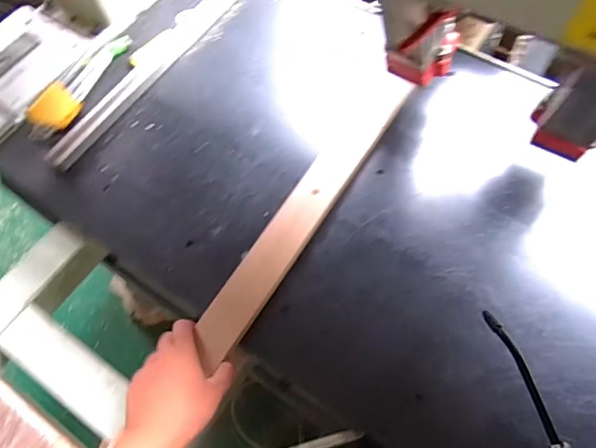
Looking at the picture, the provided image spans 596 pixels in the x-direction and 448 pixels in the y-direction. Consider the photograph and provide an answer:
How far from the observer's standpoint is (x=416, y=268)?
0.572m

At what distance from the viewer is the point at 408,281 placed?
22.14 inches

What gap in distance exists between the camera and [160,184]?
64.5 cm

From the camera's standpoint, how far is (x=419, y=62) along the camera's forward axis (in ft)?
1.792

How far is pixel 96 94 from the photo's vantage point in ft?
2.296

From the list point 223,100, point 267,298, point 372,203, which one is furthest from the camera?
point 223,100

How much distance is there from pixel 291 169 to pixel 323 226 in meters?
0.100

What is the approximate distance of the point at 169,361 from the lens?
0.475m

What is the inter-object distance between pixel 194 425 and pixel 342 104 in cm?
46.1

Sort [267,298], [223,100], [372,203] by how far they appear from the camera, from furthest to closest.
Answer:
[223,100] > [372,203] > [267,298]

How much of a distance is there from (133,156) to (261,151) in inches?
7.11

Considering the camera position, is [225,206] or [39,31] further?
[39,31]

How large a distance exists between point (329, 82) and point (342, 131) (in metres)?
0.097

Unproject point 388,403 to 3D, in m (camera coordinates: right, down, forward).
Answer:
(0.099, 0.196, 0.514)

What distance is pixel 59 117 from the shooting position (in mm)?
669

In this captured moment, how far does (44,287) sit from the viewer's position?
0.617 m

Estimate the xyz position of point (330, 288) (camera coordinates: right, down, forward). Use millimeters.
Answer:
(39, 77, 563)

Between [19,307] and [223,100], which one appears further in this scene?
[223,100]

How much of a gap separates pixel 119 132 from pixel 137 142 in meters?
0.032

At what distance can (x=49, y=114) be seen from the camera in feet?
2.181

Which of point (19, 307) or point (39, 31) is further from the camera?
point (39, 31)

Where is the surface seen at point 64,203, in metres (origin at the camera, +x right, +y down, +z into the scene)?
(-0.317, -0.029, 0.642)

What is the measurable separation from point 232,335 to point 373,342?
0.160 m
